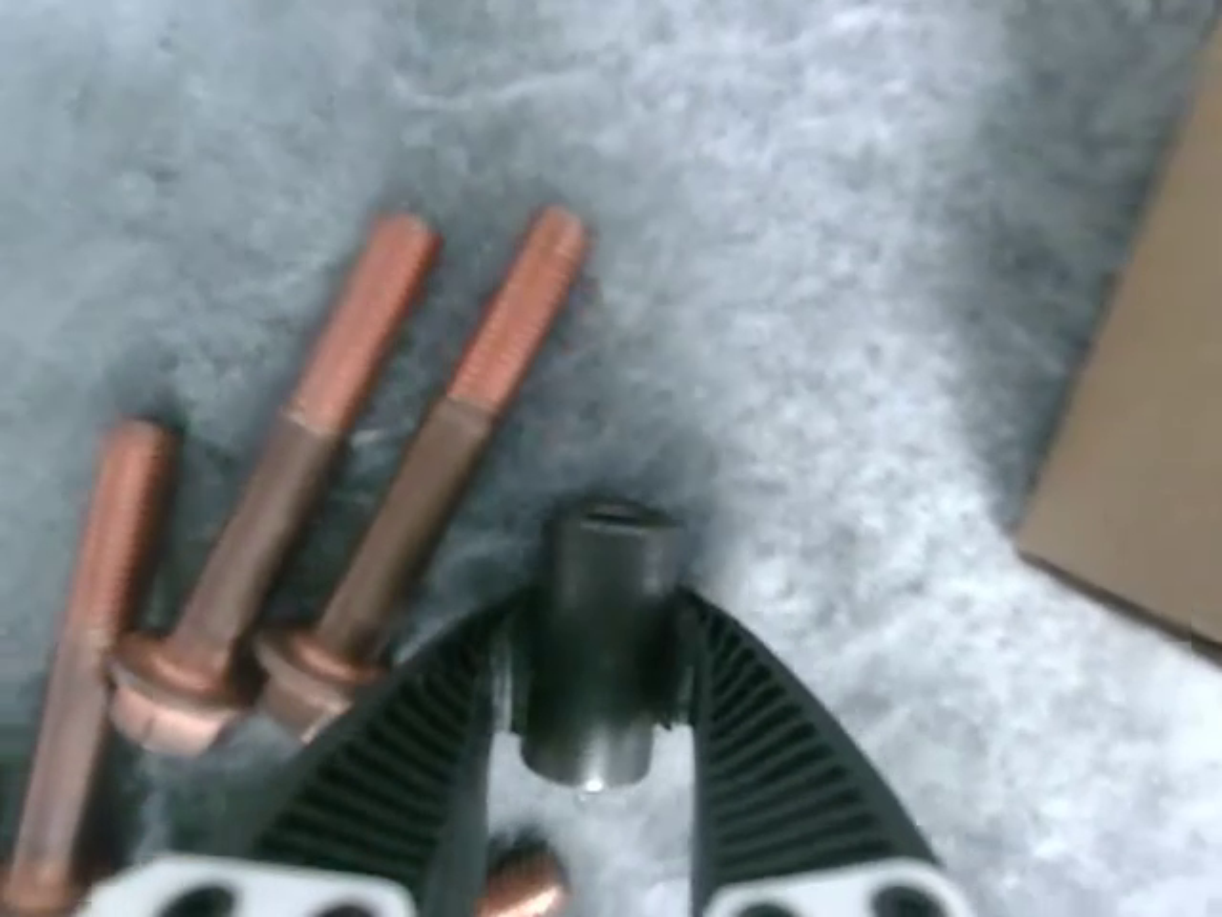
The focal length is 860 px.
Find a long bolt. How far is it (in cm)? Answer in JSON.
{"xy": [44, 877], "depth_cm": 11.3}
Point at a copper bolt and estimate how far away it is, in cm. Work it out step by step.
Pixel: (180, 688)
Endpoints: (141, 742), (423, 281)
Span in the image = sqrt((423 - 141)**2 + (742 - 281)**2) = 540 px
True span ~ 6.6 cm
Depth = focal length * true span / span in the image = 860 * 6.6 / 540 = 10.5 cm
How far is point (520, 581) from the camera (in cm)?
11.6
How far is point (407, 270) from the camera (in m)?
0.10
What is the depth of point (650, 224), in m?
0.11
